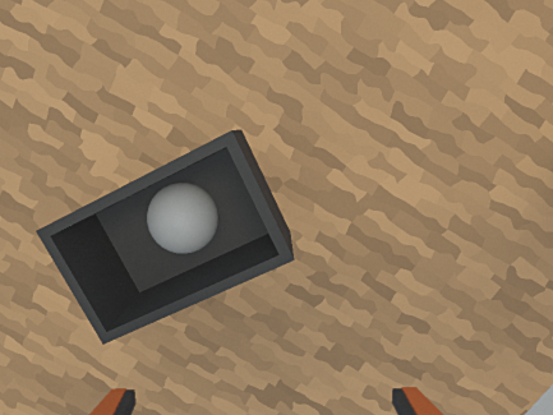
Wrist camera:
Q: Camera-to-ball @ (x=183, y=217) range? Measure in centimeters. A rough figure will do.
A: 33 centimetres
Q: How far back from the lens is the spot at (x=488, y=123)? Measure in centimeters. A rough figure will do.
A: 38 centimetres
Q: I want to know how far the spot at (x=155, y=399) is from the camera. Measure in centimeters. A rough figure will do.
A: 42 centimetres
